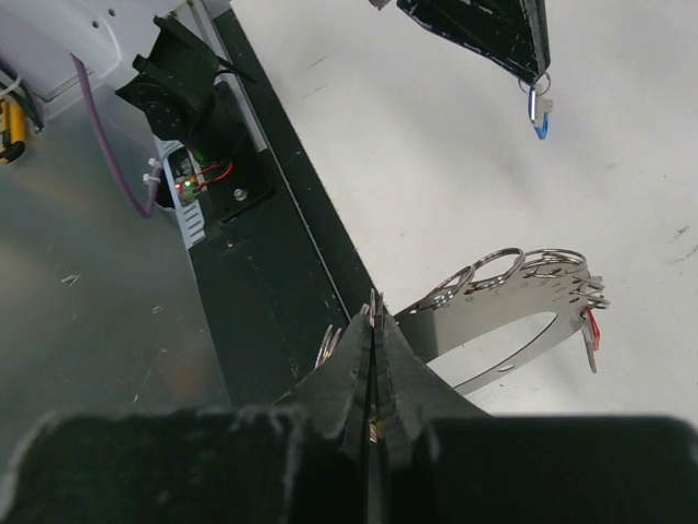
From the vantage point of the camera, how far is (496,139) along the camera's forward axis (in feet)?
1.431

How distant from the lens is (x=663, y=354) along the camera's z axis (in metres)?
0.319

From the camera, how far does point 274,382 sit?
42.1 cm

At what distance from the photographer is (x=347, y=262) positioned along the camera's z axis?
0.447m

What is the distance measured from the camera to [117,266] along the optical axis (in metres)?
0.551

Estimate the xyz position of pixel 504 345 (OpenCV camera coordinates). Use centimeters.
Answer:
(12.2, 6.6, 36.2)

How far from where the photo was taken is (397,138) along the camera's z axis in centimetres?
47.9

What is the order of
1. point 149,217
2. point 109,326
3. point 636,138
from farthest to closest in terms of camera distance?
point 149,217
point 109,326
point 636,138

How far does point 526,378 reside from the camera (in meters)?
0.347

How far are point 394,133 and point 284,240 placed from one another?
15.7 centimetres

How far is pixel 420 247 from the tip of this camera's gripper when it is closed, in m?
0.280

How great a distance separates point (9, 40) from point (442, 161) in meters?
0.634

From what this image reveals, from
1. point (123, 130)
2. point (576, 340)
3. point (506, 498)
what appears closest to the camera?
point (506, 498)

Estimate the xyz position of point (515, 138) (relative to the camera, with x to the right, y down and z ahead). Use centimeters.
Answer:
(15.5, -11.5, 42.9)

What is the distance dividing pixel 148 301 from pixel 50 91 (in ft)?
1.471

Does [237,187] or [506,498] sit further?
[237,187]

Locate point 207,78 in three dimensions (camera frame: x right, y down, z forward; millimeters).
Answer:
(-138, -180, 471)

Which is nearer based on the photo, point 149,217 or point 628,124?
point 628,124

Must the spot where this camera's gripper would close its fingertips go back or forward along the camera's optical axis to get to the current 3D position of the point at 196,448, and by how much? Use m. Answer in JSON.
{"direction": "back", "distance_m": 0.117}

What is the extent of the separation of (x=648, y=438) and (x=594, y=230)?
1.269 ft

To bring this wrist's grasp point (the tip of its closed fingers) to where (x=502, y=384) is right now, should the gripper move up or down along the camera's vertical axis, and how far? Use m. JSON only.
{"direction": "down", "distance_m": 0.075}

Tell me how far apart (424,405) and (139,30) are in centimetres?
48.4

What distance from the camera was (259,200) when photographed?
0.509 meters

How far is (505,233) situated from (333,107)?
249 millimetres

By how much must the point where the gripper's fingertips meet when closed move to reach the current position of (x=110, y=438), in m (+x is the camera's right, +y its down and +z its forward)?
(-0.024, -0.007, -0.116)

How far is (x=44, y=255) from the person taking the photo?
605mm
